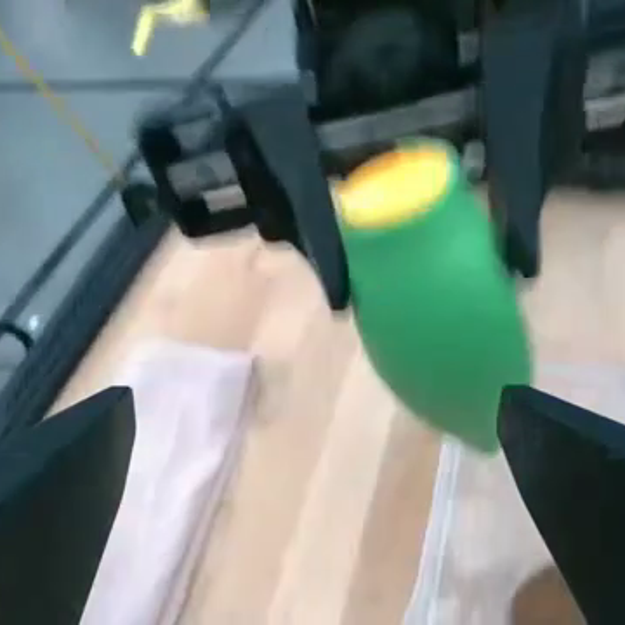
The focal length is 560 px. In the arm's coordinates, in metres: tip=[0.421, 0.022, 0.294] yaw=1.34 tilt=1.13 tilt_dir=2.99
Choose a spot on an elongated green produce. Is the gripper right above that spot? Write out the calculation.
Elongated green produce: pixel (436, 311)
Where the gripper would land: below the image
Offset right in the image ≈ 0.028 m
Offset up in the image ≈ 0.030 m
Image right, in the arm's axes = (cos(yaw), sin(yaw)) = (cos(1.34), sin(1.34)) = (0.229, 0.973)
Image up, in the arm's axes = (-sin(yaw), cos(yaw)) = (-0.973, 0.229)
Move = offset right * image right + offset up * image up = 0.028 * (0.229, 0.973) + 0.030 * (-0.973, 0.229) = (-0.023, 0.034) m
Target = tip + move = (0.421, 0.022) + (-0.023, 0.034) = (0.398, 0.056) m
Length of the move = sqrt((-0.023)^2 + 0.034^2) = 0.041 m
Lined up (within 0.02 m)? 0.041 >= 0.02, so no
